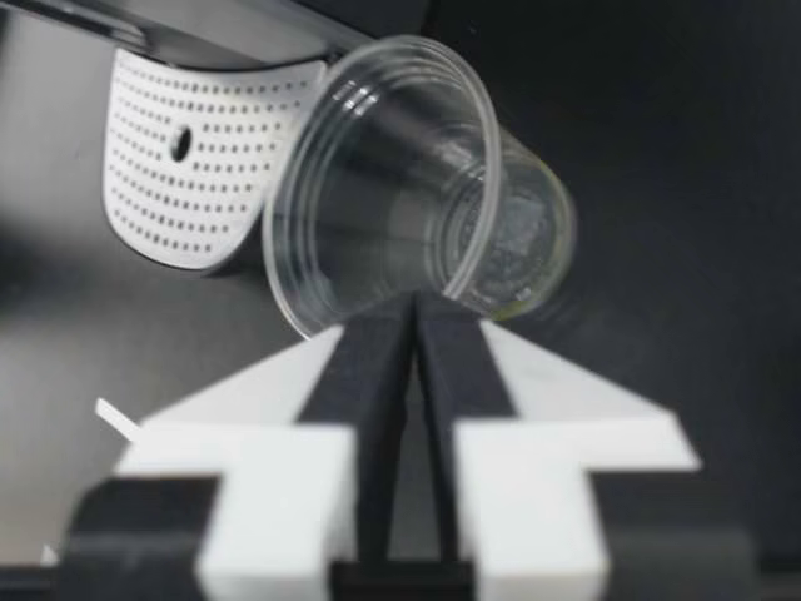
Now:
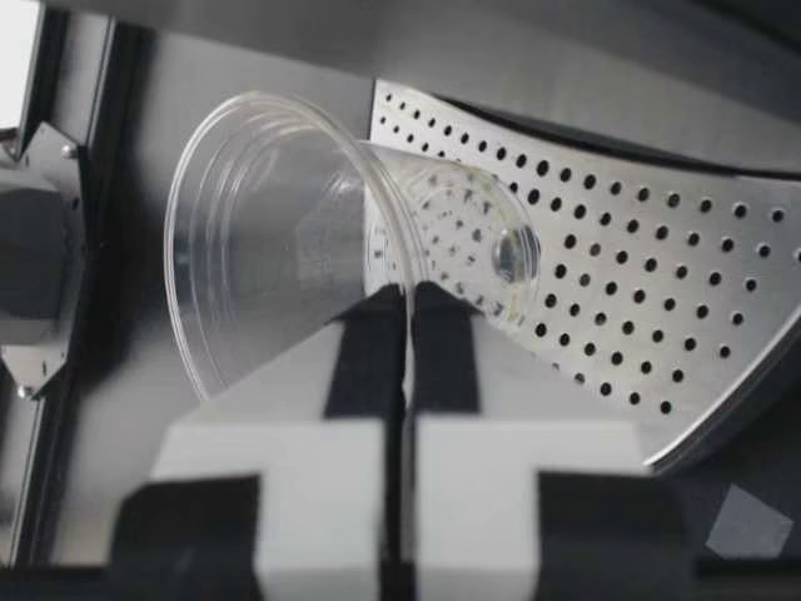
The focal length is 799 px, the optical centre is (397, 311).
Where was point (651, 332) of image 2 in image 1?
[237, 167]
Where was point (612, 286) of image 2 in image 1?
[224, 148]
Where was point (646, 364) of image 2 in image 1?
[238, 189]
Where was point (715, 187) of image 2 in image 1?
[264, 76]
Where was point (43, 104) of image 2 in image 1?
out of view
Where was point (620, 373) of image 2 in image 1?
[224, 196]
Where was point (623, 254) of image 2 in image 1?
[229, 128]
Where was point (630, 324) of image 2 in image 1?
[231, 168]
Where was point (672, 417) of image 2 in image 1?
[245, 213]
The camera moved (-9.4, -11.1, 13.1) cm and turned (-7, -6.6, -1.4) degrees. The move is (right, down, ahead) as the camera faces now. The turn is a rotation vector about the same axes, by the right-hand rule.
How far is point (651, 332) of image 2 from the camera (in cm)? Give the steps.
Same point in image 1: (237, 167)
Lens distortion: small
Without the rotation = (237, 167) rotated by (7, 6.6, 1.4) degrees = (333, 64)
Disparity in x = 333 - 651 = -318 px
Pixels from centre = 333 - 397 = -64 px
Depth = (focal length × move right - pixels from centre × move ahead) / disparity = (799 × (-9.4) - (-64) × 13.1) / (-318) = (-7510.6 - (-838.4)) / (-318) = -6672.2 / (-318) = 21.0 cm
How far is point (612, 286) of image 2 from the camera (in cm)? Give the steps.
Same point in image 1: (224, 148)
Lens distortion: small
Without the rotation = (224, 148) rotated by (7, 6.6, 1.4) degrees = (320, 44)
Disparity in x = 320 - 612 = -292 px
Pixels from centre = 320 - 397 = -77 px
Depth = (focal length × move right - pixels from centre × move ahead) / disparity = (799 × (-9.4) - (-77) × 13.1) / (-292) = (-7510.6 - (-1008.7)) / (-292) = -6501.9 / (-292) = 22.3 cm
